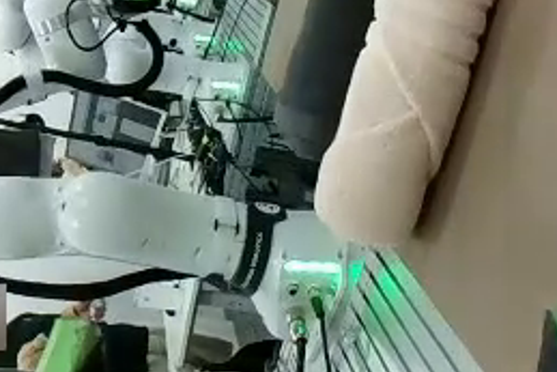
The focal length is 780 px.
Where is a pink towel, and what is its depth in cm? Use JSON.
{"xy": [416, 78], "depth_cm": 49.8}
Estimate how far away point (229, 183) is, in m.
2.20
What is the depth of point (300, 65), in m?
0.69
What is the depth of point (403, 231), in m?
0.53
